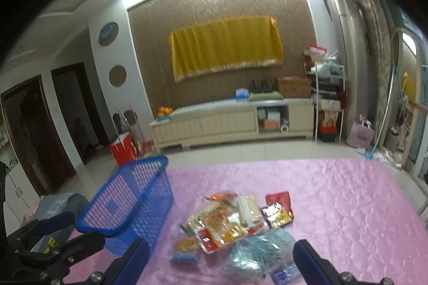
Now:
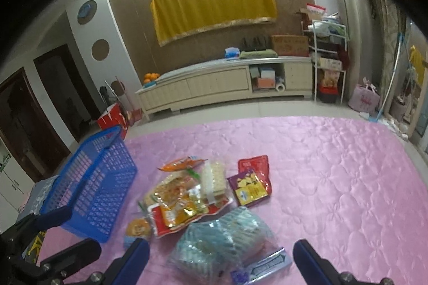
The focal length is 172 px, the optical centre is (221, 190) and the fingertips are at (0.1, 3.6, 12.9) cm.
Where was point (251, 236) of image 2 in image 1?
[287, 246]
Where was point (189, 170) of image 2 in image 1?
[225, 202]
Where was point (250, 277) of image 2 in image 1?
[288, 275]
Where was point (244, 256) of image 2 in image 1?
[285, 260]
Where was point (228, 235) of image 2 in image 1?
[272, 244]
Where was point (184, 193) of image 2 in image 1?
[226, 219]
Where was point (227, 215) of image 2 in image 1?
[268, 232]
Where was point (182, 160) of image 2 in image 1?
[223, 193]
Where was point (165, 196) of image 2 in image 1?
[209, 221]
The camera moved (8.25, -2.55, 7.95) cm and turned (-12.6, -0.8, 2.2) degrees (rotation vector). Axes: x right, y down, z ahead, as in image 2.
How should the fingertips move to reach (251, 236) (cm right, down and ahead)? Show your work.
Same point in image 1: (287, 246)
Lens distortion: too large to triangulate
Depth: about 20.1 cm
Right of the camera: about 3.6 cm
Down from the camera: about 5.6 cm
Offset = (right, down, depth) - fingertips = (3.6, 5.6, 20.1) - (0.1, 3.6, 12.9) = (3.5, 2.0, 7.2) cm
Between the fingers? no
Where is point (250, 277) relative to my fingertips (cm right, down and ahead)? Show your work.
Same point in image 1: (288, 275)
Lens distortion: too large to triangulate
Depth: about 19.0 cm
Right of the camera: about 3.6 cm
Down from the camera: about 10.7 cm
Offset = (right, down, depth) - fingertips = (3.6, 10.7, 19.0) - (0.1, 3.6, 12.9) = (3.5, 7.1, 6.1) cm
Between the fingers? no
